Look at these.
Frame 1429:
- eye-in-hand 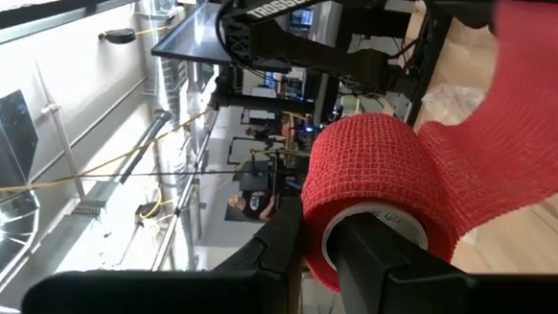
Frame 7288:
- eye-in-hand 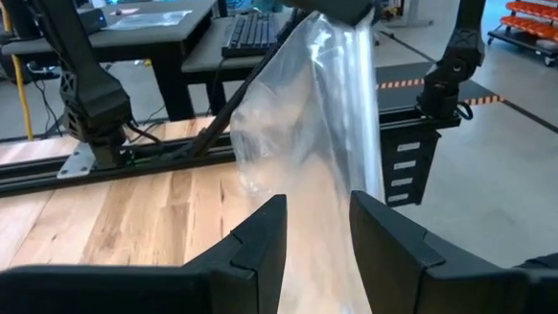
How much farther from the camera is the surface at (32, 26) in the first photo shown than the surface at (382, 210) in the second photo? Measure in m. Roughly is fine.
1.5 m

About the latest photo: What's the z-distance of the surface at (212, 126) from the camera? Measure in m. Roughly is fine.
0.5 m

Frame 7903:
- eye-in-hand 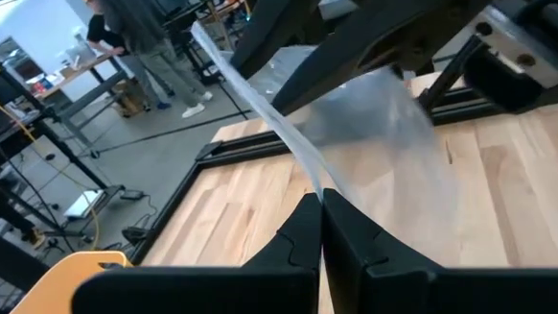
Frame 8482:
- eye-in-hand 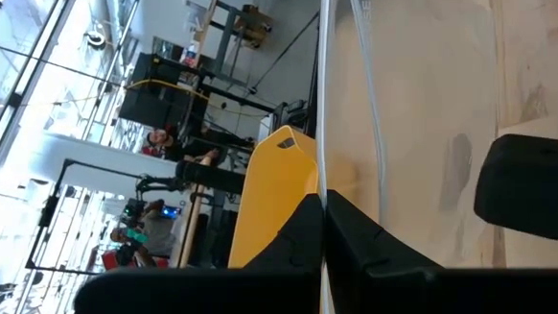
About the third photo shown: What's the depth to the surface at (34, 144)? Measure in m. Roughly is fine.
2.4 m

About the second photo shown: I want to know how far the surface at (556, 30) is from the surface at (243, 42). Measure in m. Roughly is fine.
3.7 m

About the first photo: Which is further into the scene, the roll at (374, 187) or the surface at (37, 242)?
the surface at (37, 242)

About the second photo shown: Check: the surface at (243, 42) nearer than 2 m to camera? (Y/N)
Y

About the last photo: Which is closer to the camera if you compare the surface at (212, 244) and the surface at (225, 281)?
the surface at (225, 281)

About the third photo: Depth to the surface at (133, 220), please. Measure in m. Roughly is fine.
2.5 m

